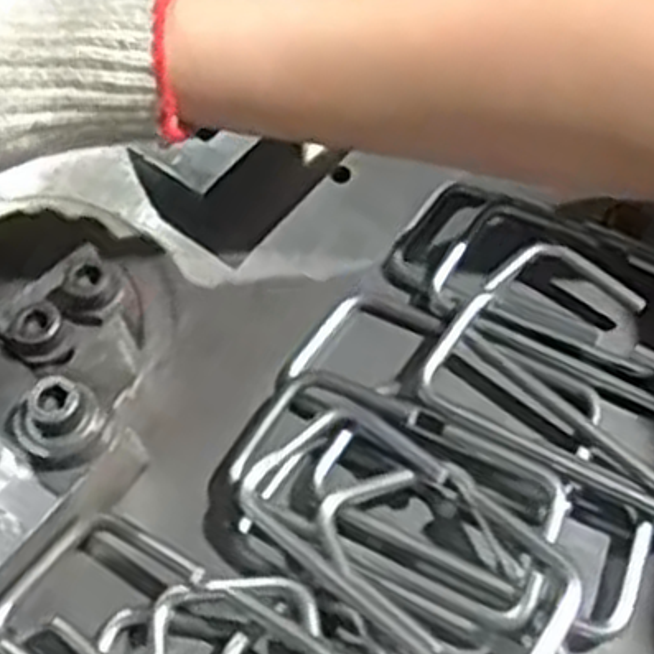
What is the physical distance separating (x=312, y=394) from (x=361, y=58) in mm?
115

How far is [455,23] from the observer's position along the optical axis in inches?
13.98

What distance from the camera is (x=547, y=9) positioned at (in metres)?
0.349

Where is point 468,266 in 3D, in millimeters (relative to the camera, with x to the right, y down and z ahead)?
(52, -23, 431)

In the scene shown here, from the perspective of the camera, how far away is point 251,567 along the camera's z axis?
377 millimetres

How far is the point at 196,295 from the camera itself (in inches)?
17.09

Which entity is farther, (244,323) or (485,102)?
(244,323)

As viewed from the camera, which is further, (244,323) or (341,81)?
(244,323)

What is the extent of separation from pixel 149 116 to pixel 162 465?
117mm

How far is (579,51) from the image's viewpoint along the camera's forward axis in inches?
13.84

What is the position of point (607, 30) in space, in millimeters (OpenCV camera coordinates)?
(86, -91, 349)

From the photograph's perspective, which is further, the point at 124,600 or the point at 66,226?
the point at 66,226

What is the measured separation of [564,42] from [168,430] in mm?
185

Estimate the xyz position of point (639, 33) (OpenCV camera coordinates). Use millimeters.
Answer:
(96, -90, 349)

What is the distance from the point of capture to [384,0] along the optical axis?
36.0cm

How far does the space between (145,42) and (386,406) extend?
0.139 meters

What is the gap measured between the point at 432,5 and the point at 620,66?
2.41 inches

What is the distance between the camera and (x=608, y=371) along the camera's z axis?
39.6cm

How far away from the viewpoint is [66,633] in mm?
366

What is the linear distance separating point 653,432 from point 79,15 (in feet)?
0.754

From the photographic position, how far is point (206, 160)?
0.434 m
